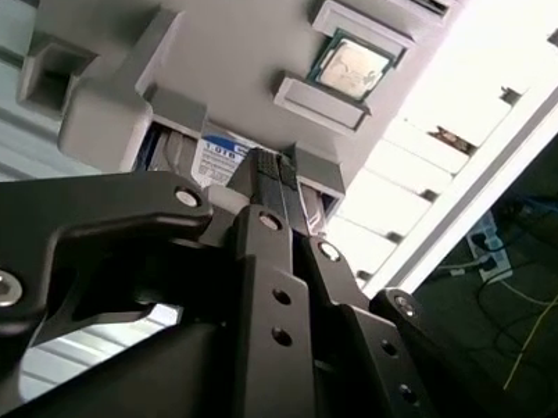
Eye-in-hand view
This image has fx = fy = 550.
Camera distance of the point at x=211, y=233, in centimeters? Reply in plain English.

The point at x=211, y=233 has a depth from the camera of 12 centimeters.

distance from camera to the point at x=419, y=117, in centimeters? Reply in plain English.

The point at x=419, y=117 lies at roughly 35 centimeters from the camera.

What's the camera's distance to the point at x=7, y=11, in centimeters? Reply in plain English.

The estimated depth of the point at x=7, y=11 from the camera is 31 centimeters.

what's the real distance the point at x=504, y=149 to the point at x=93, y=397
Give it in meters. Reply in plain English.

The Euclidean distance from the point at x=504, y=149 to the point at x=93, y=397 measures 0.35 meters.

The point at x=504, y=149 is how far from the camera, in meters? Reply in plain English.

In this image, the depth of the point at x=504, y=149 is roughly 0.37 meters.

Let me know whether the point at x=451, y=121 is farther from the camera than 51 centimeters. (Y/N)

N

